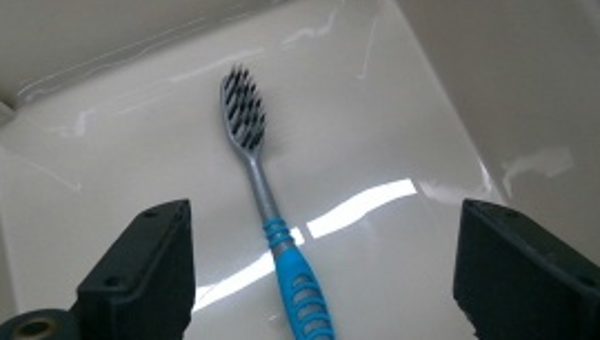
How much distance separates the camera from the toothbrush in inches?
6.0 inches

